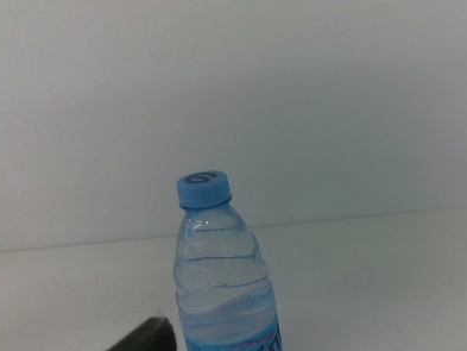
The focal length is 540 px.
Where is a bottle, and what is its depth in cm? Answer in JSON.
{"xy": [223, 287], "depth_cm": 34.3}
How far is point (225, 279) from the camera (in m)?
0.34
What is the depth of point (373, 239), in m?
0.61
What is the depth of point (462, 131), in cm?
62.0
